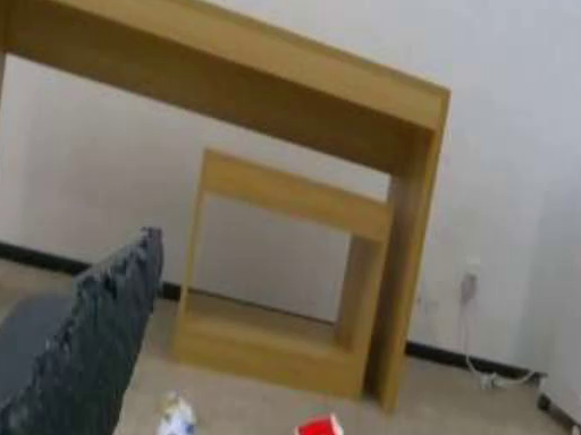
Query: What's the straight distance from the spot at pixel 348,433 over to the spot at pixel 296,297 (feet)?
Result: Approx. 2.6 feet.
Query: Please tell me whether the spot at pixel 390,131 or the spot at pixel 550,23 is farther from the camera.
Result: The spot at pixel 550,23.
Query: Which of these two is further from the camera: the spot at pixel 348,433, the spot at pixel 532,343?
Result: The spot at pixel 532,343.
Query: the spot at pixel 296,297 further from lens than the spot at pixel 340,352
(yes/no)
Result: Yes.
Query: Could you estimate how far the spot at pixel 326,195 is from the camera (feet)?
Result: Approx. 5.2 feet.
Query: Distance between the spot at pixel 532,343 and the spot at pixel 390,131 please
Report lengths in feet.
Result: Approx. 3.6 feet.
